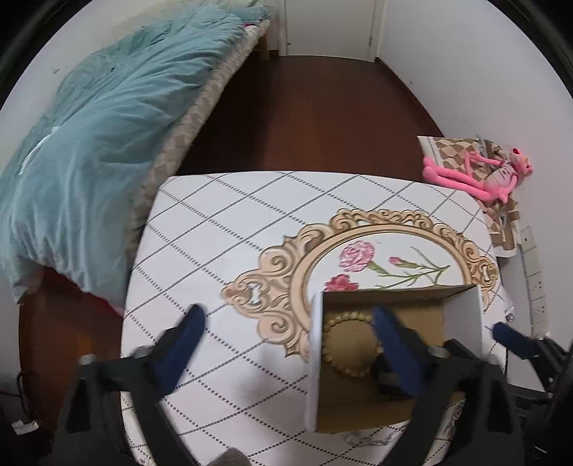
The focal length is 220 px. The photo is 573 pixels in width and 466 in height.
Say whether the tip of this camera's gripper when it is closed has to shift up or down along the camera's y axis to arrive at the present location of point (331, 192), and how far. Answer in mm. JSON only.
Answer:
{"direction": "up", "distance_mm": 105}

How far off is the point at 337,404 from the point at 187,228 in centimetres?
28.6

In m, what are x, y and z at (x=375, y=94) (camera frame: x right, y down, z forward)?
(0.617, -1.050, 1.198)

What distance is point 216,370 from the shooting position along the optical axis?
0.205m

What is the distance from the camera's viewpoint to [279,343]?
0.218 metres

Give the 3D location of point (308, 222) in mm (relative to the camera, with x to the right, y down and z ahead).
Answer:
(26, -27, 276)

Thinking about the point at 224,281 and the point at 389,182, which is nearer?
the point at 224,281

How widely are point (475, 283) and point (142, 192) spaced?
1.806 feet

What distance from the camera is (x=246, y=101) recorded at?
114.7cm

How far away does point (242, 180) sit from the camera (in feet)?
1.007

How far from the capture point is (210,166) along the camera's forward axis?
3.017 ft

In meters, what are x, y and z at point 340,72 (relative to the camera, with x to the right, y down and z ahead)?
(0.422, -1.394, 1.353)

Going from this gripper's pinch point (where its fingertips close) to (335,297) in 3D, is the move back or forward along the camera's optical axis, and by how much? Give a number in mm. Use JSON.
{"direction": "forward", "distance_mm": 57}

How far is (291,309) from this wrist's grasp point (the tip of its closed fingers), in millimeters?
109

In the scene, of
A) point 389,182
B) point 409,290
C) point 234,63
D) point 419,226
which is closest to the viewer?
point 409,290

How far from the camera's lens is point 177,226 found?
0.280 metres

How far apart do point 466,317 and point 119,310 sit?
1.688ft

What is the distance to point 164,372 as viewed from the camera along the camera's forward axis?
6.4 centimetres

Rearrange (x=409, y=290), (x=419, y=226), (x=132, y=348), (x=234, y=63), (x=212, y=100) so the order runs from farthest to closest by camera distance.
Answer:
(x=234, y=63), (x=212, y=100), (x=419, y=226), (x=132, y=348), (x=409, y=290)

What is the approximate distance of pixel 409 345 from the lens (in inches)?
3.06

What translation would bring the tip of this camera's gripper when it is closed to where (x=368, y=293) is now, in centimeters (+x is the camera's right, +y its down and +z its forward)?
(6.9, 0.8, 4.5)

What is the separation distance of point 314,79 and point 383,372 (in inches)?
68.30

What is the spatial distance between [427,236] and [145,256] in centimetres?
39.6

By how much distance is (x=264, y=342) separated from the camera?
21.9cm

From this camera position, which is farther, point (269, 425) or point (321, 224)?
point (321, 224)

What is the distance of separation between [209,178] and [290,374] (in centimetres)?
28.9

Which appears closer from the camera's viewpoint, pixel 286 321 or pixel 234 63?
pixel 286 321
